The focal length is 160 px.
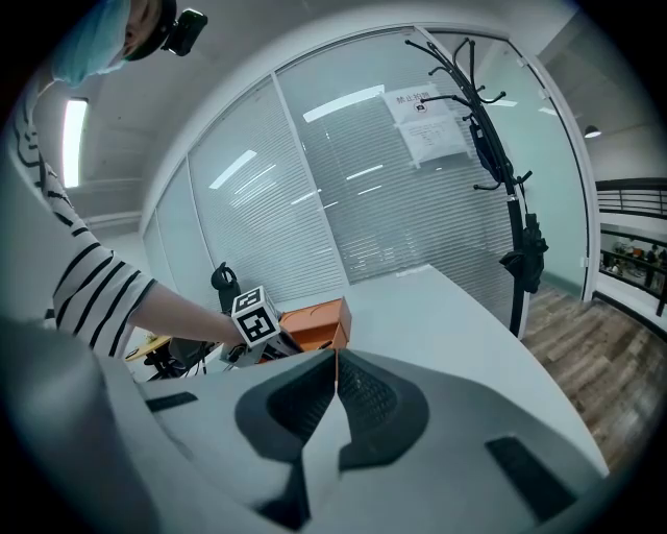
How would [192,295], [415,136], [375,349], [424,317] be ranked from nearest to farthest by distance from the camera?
[375,349] < [424,317] < [415,136] < [192,295]

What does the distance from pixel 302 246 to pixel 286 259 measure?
0.484ft

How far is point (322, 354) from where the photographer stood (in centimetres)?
9.8

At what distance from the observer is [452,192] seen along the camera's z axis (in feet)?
2.099

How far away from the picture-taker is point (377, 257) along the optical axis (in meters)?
0.832

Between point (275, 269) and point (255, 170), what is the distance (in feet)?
2.225

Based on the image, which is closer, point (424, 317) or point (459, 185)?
point (424, 317)

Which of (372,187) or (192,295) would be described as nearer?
(372,187)

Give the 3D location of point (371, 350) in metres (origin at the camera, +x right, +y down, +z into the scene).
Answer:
(0.084, 0.190, 0.338)

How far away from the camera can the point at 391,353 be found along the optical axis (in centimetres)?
30.7

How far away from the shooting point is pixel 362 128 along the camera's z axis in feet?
2.194

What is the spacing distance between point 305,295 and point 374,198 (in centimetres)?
71.0

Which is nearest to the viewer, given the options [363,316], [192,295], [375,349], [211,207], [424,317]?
[375,349]

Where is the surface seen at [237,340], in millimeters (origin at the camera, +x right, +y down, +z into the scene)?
(-188, 136, 259)

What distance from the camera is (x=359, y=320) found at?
495 mm

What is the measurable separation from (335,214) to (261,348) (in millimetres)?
740

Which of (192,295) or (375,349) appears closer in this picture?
(375,349)

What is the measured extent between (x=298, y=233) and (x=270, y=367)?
894 millimetres

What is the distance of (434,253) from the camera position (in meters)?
0.745

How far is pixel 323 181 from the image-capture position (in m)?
0.802

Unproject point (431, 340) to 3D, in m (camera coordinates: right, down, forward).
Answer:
(0.207, 0.152, 0.290)

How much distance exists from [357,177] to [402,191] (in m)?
0.241

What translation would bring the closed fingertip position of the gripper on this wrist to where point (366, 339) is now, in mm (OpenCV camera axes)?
(88, 131, 283)

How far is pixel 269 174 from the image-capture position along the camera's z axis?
857mm

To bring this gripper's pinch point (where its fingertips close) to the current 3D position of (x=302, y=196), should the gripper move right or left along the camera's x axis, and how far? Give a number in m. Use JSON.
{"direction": "left", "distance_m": 0.179}

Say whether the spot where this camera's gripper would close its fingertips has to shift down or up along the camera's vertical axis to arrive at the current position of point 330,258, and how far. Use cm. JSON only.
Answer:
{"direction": "up", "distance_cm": 11.8}

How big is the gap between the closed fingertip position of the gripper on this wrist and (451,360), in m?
0.268
